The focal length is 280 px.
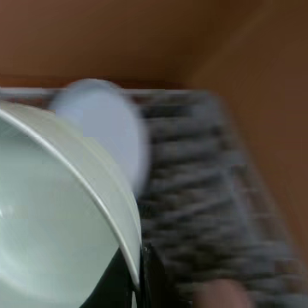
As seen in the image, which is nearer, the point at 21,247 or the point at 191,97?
the point at 21,247

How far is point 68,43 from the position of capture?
0.462m

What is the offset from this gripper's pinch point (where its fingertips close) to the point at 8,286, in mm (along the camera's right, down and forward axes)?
(-64, 30, 35)

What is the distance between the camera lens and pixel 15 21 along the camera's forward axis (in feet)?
1.250

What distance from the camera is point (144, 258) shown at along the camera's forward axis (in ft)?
0.254

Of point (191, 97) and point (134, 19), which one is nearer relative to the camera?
point (134, 19)

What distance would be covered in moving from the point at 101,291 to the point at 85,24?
456 mm

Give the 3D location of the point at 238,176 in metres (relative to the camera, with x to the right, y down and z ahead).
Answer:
(0.168, 0.046, 0.570)

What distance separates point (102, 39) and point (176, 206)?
1.048 feet

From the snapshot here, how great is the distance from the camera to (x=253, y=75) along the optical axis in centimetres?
56.2

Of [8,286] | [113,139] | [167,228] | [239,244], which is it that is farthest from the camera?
[239,244]

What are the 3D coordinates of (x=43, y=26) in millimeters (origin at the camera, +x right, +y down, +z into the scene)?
(-167, -194, 408)

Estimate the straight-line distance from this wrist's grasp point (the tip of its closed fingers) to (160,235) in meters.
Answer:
0.366

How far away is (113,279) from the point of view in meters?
0.066

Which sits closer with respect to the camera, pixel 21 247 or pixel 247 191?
pixel 21 247

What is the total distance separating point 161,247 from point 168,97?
28.0 cm

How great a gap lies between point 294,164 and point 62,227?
18.98 inches

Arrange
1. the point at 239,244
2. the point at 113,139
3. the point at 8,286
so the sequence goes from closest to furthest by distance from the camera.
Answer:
the point at 8,286 < the point at 113,139 < the point at 239,244

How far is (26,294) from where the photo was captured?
13.1 cm

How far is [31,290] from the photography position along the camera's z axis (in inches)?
5.20

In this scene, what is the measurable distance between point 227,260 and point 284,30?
0.422 meters

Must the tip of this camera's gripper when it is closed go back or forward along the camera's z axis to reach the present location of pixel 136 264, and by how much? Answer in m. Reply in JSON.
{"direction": "back", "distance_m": 0.024}

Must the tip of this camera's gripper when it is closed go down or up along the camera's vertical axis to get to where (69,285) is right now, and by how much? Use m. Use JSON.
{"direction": "down", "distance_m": 0.030}

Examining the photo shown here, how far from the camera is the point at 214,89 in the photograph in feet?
2.091

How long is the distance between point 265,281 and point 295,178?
0.192 m

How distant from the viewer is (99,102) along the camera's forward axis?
346 millimetres

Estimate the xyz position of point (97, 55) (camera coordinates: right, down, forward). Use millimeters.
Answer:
(-108, -187, 518)
